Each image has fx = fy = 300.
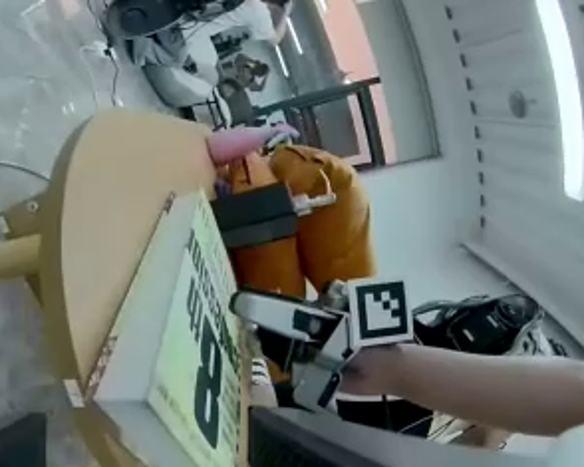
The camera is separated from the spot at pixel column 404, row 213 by 3.67 meters.
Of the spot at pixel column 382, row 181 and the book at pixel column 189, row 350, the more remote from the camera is the spot at pixel column 382, row 181.
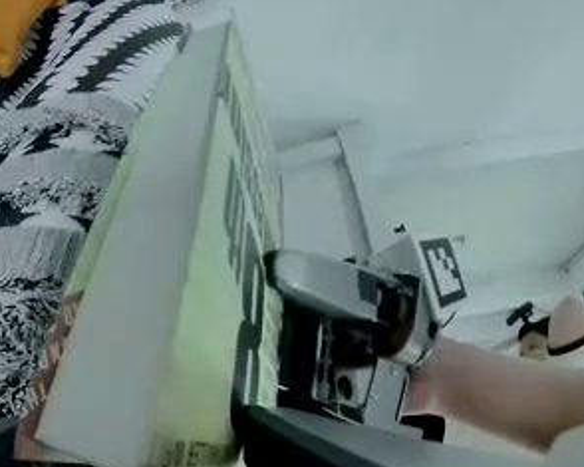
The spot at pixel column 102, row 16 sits 0.27 meters from the camera.
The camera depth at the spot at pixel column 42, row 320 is 0.09 meters.
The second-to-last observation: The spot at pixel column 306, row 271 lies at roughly 0.66 meters from the camera.
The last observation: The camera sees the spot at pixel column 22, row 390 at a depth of 0.08 meters.
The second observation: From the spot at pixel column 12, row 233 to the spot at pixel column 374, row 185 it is 0.62 meters.
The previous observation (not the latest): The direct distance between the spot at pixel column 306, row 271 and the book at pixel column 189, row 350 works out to 0.51 meters.
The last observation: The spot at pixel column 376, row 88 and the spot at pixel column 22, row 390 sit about 0.74 meters from each other.
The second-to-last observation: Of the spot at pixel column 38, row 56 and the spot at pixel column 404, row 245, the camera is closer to the spot at pixel column 38, row 56.
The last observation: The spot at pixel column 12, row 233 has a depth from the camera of 0.11 meters.
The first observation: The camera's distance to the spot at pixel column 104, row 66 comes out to 1.25 meters.
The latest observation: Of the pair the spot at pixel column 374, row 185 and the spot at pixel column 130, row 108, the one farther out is the spot at pixel column 374, row 185.
